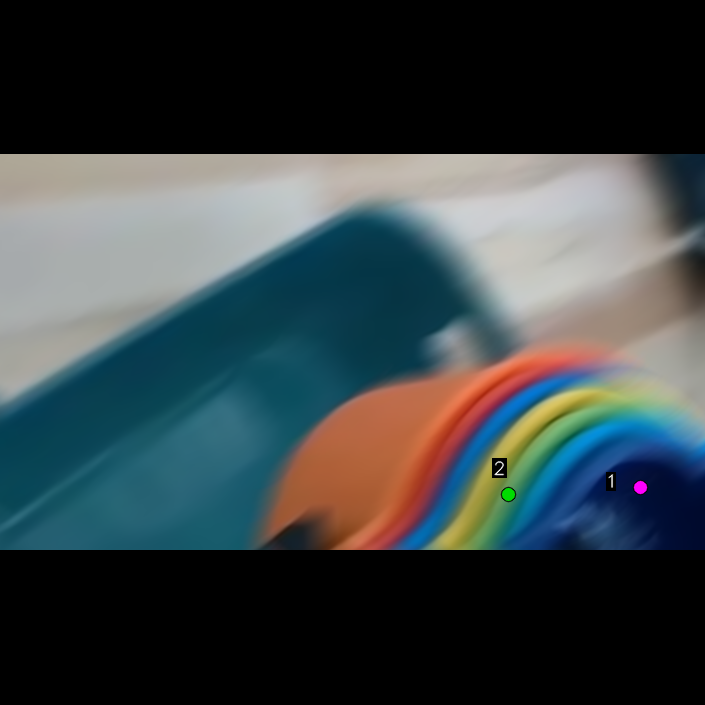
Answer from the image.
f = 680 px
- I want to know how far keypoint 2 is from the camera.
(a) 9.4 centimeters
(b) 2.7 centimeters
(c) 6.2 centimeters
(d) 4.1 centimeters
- a
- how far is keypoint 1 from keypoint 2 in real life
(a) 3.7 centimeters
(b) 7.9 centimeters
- a
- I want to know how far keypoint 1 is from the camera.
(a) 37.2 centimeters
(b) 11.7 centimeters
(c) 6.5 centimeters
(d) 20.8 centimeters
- b
